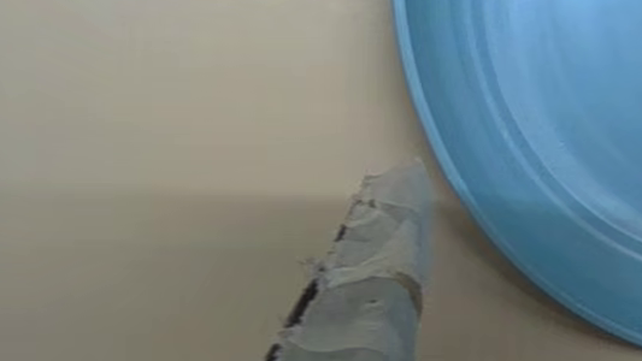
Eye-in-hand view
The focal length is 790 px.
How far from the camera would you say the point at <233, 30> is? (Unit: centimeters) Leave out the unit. 21
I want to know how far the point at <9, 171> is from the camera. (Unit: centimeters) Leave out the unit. 22
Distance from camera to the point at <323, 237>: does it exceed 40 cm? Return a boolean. false
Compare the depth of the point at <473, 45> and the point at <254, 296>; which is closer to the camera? point at <473, 45>
